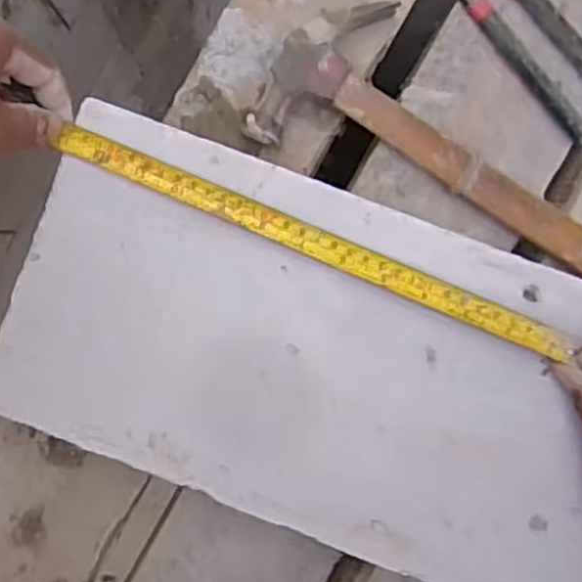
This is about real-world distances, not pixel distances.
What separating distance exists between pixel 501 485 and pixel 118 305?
24.7cm

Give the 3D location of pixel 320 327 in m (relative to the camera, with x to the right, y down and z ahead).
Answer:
(0.016, 0.020, 0.455)

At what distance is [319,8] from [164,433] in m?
0.307

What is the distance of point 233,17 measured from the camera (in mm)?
518

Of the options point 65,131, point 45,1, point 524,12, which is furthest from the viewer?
point 45,1

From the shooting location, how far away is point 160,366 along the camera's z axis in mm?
454

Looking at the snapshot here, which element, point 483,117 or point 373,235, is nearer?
point 373,235

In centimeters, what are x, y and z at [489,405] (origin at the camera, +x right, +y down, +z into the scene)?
(11.3, 6.5, 46.2)

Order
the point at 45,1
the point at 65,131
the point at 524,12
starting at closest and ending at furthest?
1. the point at 65,131
2. the point at 524,12
3. the point at 45,1

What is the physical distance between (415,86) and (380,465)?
0.827 ft

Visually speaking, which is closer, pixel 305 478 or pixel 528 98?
pixel 305 478

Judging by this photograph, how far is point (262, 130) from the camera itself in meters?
0.499

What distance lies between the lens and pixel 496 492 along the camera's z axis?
467 mm

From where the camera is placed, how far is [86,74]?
37.88 inches

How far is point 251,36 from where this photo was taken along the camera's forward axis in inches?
20.55

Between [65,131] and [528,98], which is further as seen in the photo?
[528,98]

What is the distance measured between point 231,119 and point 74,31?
1.340ft

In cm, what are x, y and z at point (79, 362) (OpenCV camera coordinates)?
(-12.8, 4.3, 45.3)

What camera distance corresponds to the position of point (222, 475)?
45.9 centimetres

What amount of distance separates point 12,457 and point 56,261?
6.50 inches

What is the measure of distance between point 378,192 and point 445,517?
21.0 centimetres

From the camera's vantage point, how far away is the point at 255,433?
0.460 m

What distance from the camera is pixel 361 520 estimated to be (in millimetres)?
462
